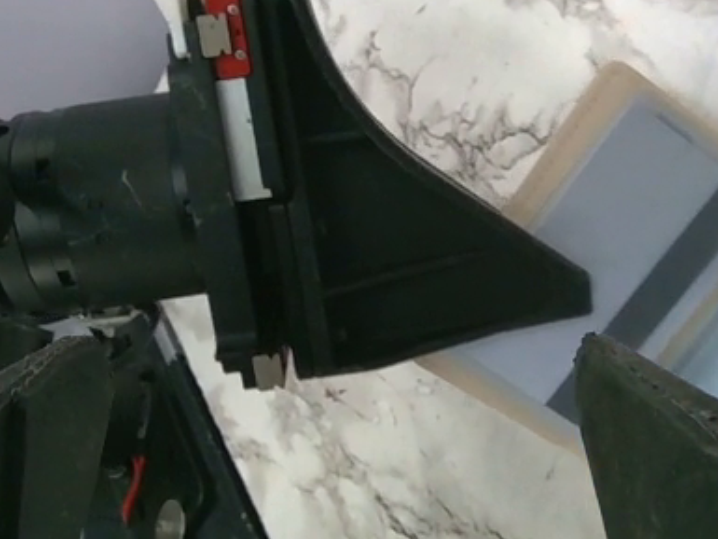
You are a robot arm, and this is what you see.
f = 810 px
Operator: Let me know whether point <273, 467> is farther from the camera than 60 centimetres.
Robot: Nope.
Operator: Tell me the distance from the viewpoint to point <370, 504>. Answer in a sentence.
Robot: From where the picture was taken, point <370, 504> is about 33.7 centimetres away.
Operator: is point <347, 12> nearer to camera compared to point <437, 23>
Robot: Nope.
Operator: Please tell me the depth of point <243, 314> as seen from the camera. Answer in a sentence.
Robot: The camera sees point <243, 314> at a depth of 19.6 centimetres.
Operator: Give me the range from the camera to point <381, 17>. Answer in a sentence.
Robot: Along the camera's viewing axis, point <381, 17> is 41.6 centimetres out.
Operator: I'd like the distance from the camera to point <224, 452>. Answer in a sentence.
Robot: The distance between the lens and point <224, 452> is 43.9 centimetres.
